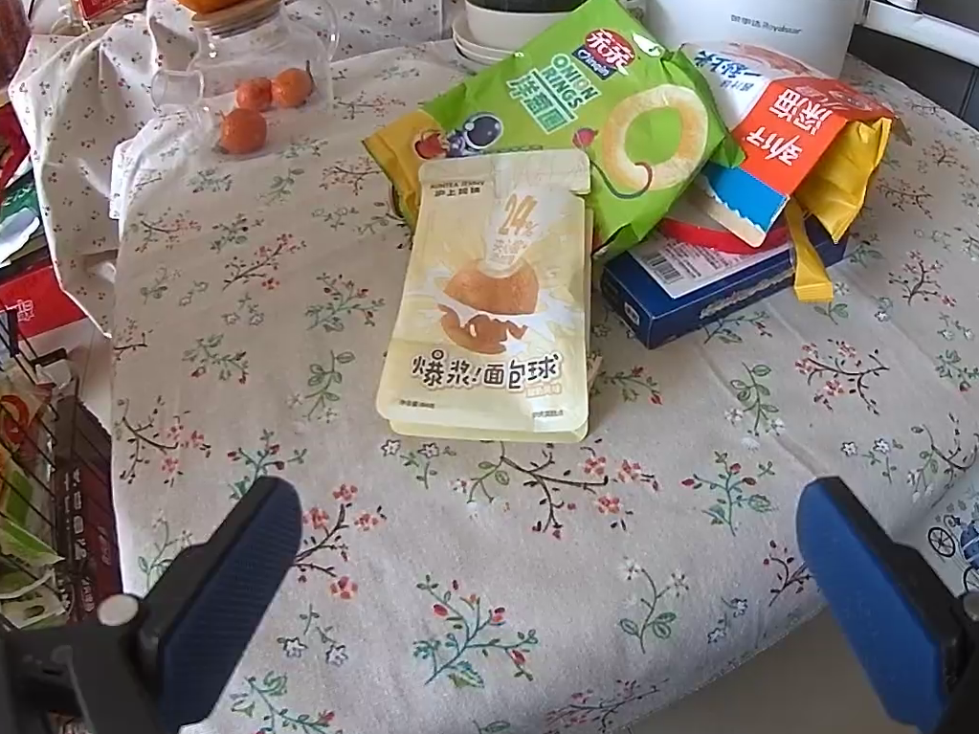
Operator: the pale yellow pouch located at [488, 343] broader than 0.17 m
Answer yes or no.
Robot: No.
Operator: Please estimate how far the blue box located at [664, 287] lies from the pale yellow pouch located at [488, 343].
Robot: 0.094 m.
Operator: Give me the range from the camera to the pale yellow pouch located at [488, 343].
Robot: 0.271 m.
